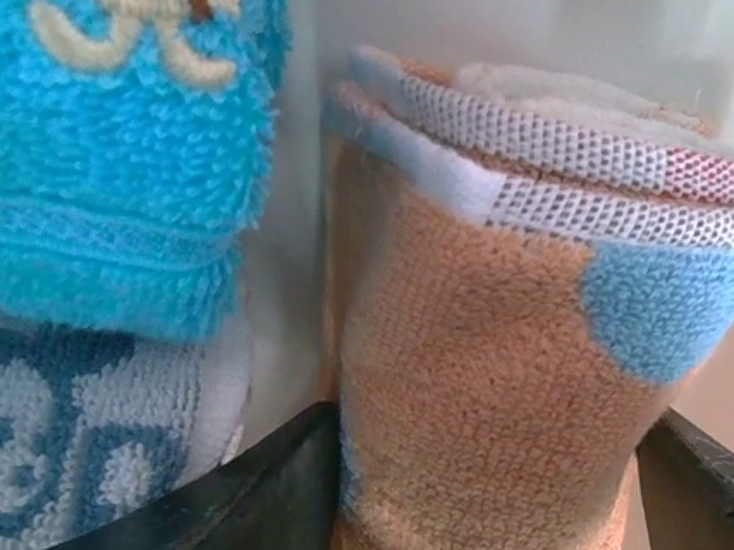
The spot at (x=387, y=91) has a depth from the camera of 11 centimetres.
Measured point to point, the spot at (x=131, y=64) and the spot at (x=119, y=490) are 6 centimetres apart.
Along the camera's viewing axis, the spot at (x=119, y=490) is 10 centimetres out.
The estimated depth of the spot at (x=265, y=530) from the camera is 10 centimetres.
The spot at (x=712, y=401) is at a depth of 18 centimetres.
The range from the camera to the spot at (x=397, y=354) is 11 centimetres.
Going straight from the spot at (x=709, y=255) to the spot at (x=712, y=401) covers 10 centimetres.
